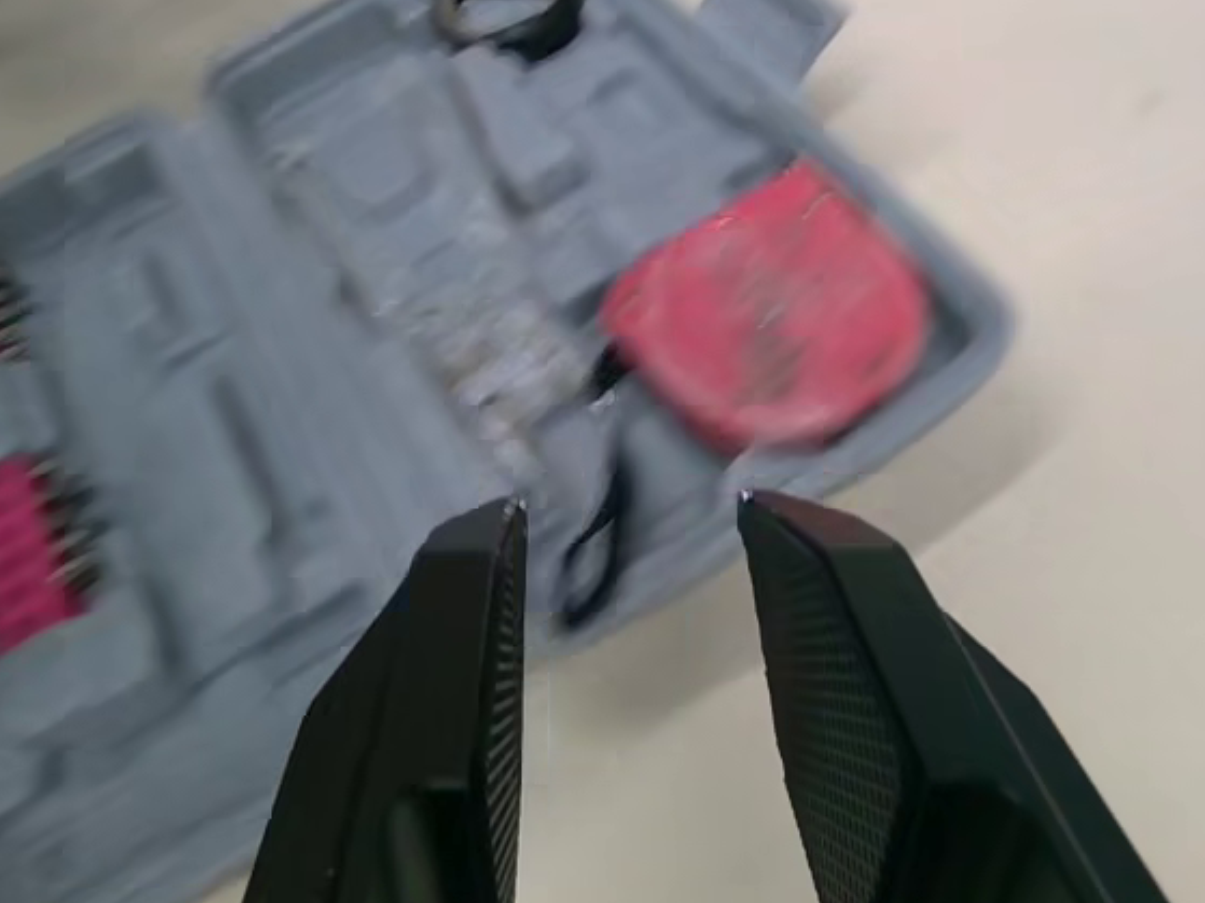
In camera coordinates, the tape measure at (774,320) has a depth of seven inches.
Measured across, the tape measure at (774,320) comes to two inches.
